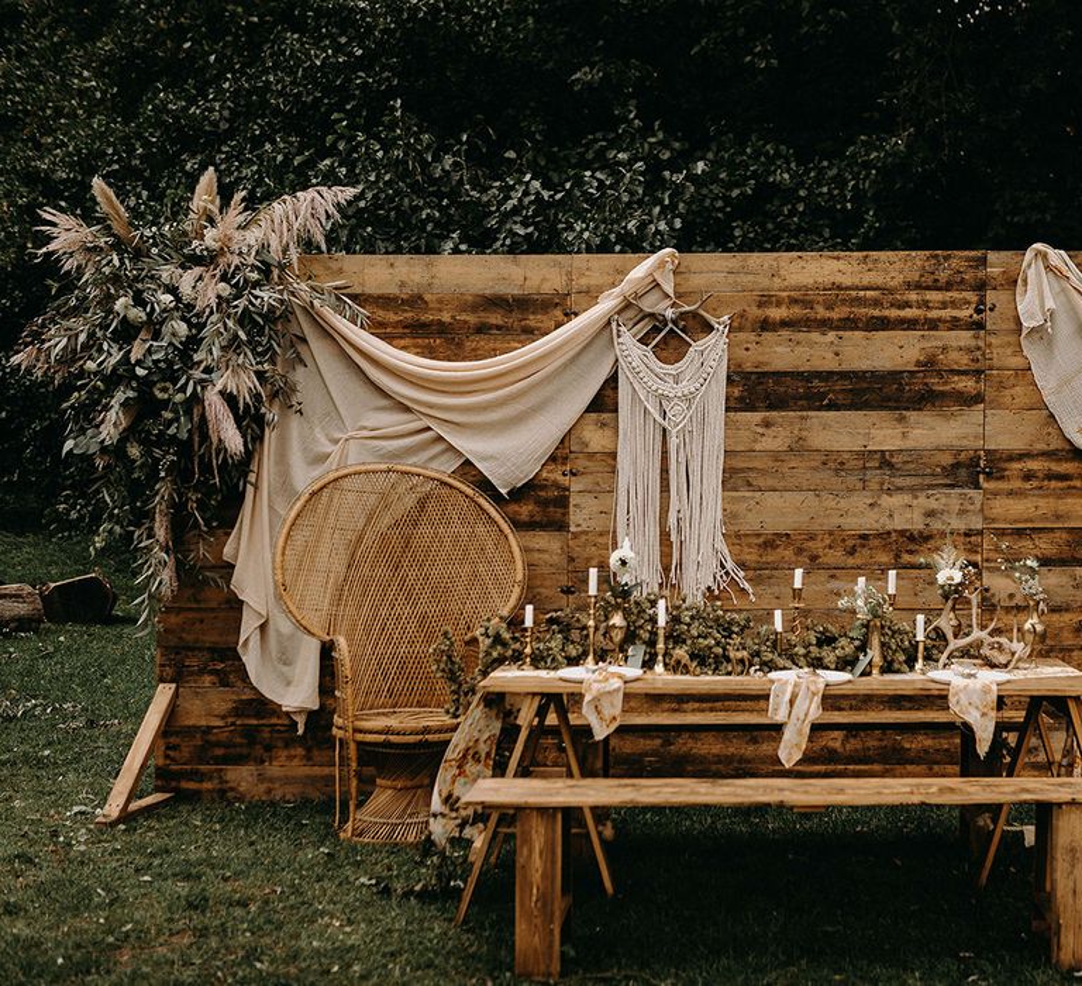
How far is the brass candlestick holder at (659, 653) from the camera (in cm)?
385.2
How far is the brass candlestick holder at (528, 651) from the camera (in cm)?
398.4
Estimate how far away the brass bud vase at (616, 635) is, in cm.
394.1
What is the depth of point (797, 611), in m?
4.010
